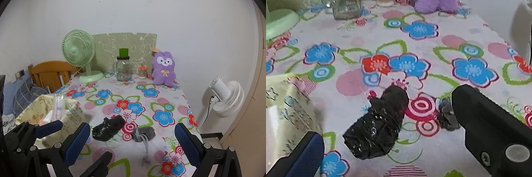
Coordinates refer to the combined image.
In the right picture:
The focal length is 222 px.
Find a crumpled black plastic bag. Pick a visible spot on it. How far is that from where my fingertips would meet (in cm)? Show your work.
Where the fingertips would meet: pixel (410, 129), depth ≈ 13.1 cm
Crumpled black plastic bag: pixel (378, 129), depth ≈ 23.5 cm
Forward = object depth - fingertip depth = 23.5 - 13.1 = 10.4 cm
Right of the fingertips ≈ -3.5 cm
Down from the fingertips ≈ 2.9 cm
Straight-line distance = √(forward² + right² + down²) = √(10.4² + (-3.5)² + 2.9²) = 11.3 cm
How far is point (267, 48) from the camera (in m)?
0.432
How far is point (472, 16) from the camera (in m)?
0.563
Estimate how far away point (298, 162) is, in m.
0.082
